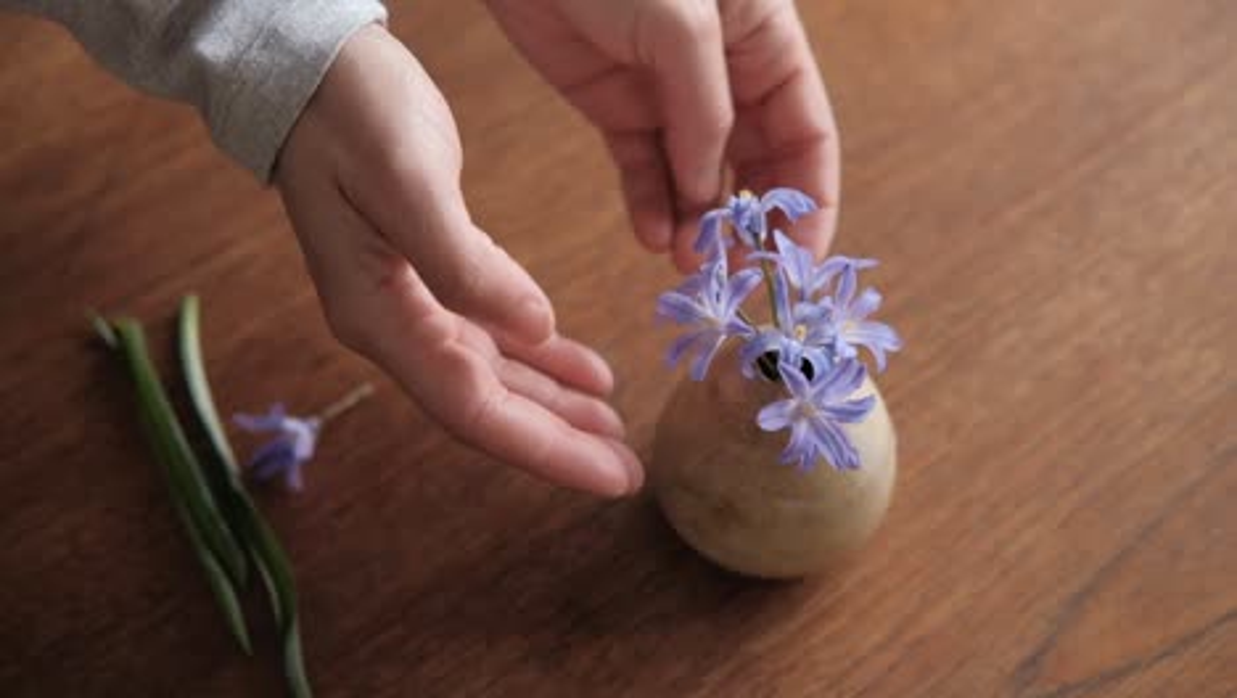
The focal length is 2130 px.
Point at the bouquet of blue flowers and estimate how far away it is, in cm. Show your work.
Location: (794, 323)
Edges: (717, 210), (857, 466)
Span in the image = sqrt((857 - 717)**2 + (466 - 210)**2) = 292 px
Physical span ~ 9.0 cm
Distance = focal length * physical span / span in the image = 2130 * 9.0 / 292 = 65.7 cm
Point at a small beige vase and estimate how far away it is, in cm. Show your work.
Location: (754, 479)
Edges: (656, 437), (878, 524)
Span in the image = sqrt((878 - 656)**2 + (524 - 437)**2) = 238 px
Physical span ~ 7.8 cm
Distance = focal length * physical span / span in the image = 2130 * 7.8 / 238 = 69.8 cm
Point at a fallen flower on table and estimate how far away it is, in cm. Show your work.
Location: (292, 437)
Edges: (247, 469), (368, 384)
Span in the image = sqrt((368 - 247)**2 + (469 - 384)**2) = 148 px
Physical span ~ 5.3 cm
Distance = focal length * physical span / span in the image = 2130 * 5.3 / 148 = 76.3 cm
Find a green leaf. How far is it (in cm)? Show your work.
Location: (175, 466)
Edges: (122, 321), (247, 654)
Span in the image = sqrt((247 - 122)**2 + (654 - 321)**2) = 356 px
Physical span ~ 12.9 cm
Distance = focal length * physical span / span in the image = 2130 * 12.9 / 356 = 77.2 cm
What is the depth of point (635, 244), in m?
0.81
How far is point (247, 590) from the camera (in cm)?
74.5
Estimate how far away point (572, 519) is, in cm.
75.6
